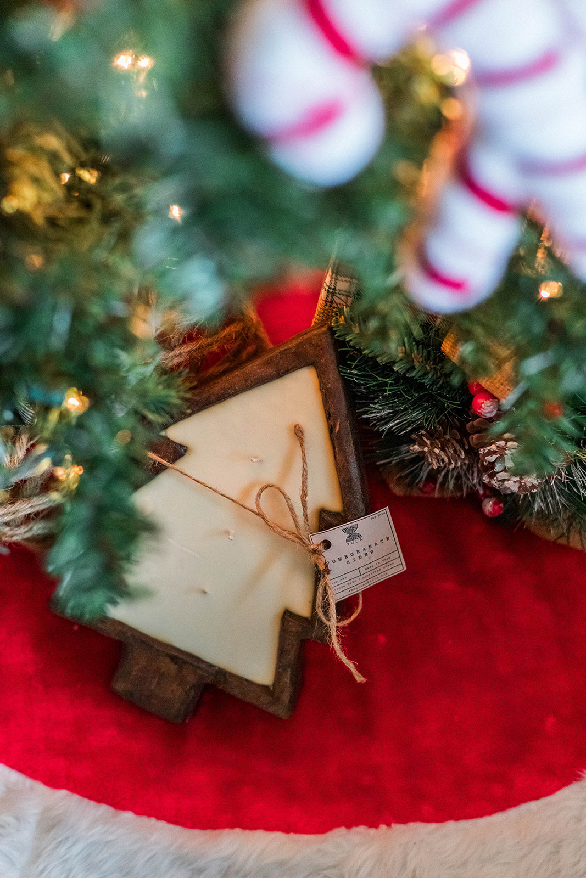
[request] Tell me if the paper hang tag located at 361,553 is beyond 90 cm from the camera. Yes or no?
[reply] no
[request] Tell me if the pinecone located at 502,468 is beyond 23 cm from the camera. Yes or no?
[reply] yes
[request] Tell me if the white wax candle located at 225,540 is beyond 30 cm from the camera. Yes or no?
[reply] yes
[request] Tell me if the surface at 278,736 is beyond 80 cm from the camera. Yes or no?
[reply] no
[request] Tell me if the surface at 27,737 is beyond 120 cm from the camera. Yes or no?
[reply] no
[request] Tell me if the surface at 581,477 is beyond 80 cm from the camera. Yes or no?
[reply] no
